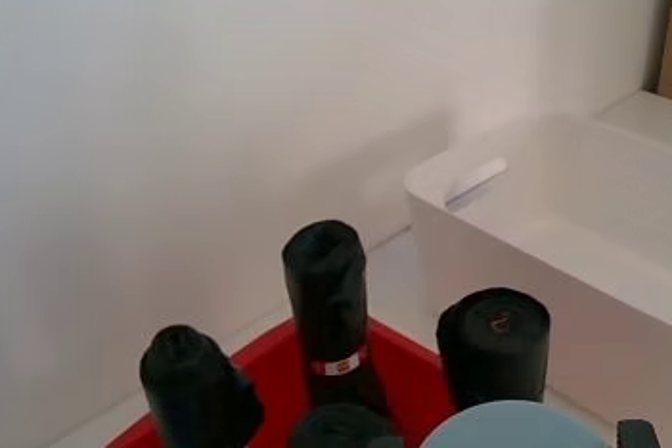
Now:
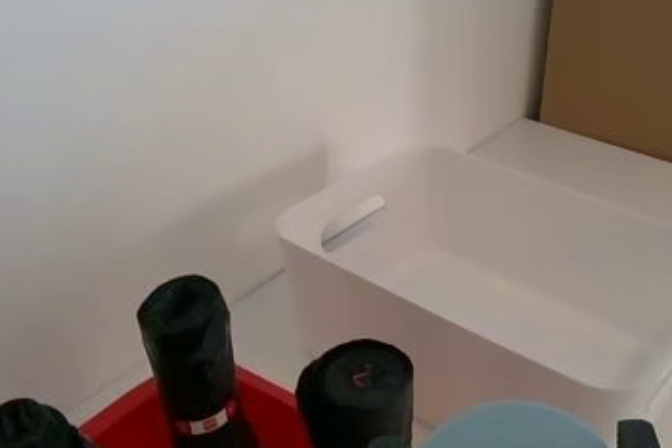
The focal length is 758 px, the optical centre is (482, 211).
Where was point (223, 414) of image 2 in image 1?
[355, 357]
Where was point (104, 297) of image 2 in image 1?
[241, 244]
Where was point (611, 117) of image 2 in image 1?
out of view
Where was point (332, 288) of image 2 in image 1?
[458, 244]
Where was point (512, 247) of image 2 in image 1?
[634, 215]
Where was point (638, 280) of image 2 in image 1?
out of view
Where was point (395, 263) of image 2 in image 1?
[514, 227]
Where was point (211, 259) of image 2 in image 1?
[339, 214]
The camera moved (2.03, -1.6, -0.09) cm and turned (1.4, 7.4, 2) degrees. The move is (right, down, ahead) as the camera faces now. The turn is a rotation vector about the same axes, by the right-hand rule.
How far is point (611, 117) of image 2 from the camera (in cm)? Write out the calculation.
In image 1: out of view, so can't triangulate
Depth ≈ 94.0 cm
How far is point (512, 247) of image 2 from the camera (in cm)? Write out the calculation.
In image 1: (634, 215)
Lens distortion: small
Without the rotation = (634, 215) rotated by (-1.4, -7.4, -2) degrees = (535, 230)
Disparity in x = 535 - 512 = 23 px
Pixels from centre = 535 - 482 = 53 px
Depth = (focal length · move right - pixels from centre · move ahead) / disparity = (758 · 2.03 - 53 · (-0.09)) / 23 = (1538.74 - (-4.77)) / 23 = 1543.51 / 23 = 67.1 cm
